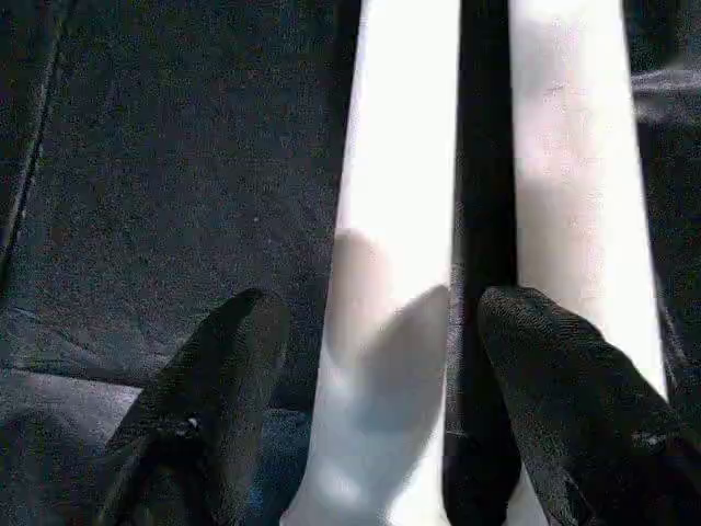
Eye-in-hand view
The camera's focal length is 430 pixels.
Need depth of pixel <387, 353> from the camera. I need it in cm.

11.3 centimetres.

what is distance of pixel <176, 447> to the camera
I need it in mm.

60 millimetres.

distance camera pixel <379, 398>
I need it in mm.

112 millimetres.

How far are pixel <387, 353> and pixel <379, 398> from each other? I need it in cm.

1.2 centimetres.

